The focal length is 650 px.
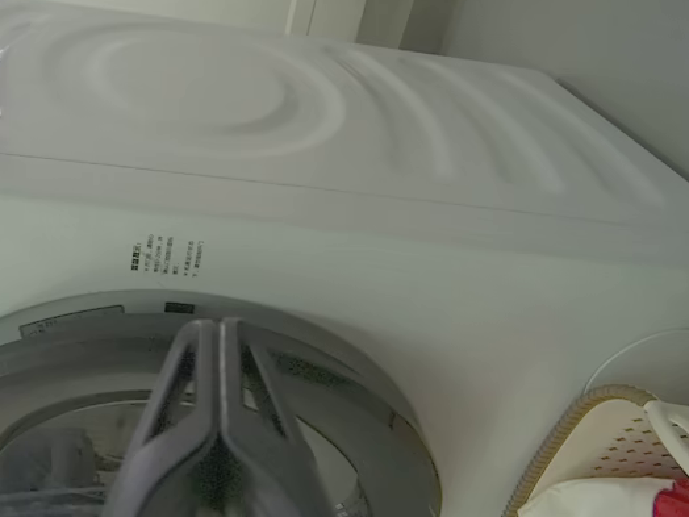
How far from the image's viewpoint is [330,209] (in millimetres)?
454

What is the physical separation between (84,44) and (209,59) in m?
0.131

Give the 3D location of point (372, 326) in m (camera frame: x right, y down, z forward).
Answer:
(0.018, 0.051, 0.494)

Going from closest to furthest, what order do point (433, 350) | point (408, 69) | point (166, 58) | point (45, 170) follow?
point (45, 170), point (433, 350), point (166, 58), point (408, 69)

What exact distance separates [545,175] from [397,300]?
0.616ft

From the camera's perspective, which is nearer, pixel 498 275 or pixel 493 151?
pixel 498 275

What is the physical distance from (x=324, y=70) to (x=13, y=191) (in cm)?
42.6

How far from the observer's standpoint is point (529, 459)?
2.032 ft

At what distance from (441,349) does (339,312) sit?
0.090m

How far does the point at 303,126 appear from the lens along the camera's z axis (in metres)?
0.568

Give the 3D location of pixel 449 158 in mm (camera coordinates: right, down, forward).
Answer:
(82, -82, 575)

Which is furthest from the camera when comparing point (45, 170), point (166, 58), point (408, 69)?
point (408, 69)

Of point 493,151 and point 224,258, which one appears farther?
point 493,151

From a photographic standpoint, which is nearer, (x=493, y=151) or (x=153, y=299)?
(x=153, y=299)

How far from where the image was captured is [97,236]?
403 mm

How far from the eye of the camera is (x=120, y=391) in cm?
45.8

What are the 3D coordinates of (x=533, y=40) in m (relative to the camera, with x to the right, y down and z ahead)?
(0.252, -0.303, 0.993)

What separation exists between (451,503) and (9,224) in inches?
18.57

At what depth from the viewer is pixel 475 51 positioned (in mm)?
1155

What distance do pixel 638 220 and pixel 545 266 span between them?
10.2 centimetres

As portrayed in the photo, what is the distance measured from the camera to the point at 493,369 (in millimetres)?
545

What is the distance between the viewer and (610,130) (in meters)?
0.742

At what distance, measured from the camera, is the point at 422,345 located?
515mm
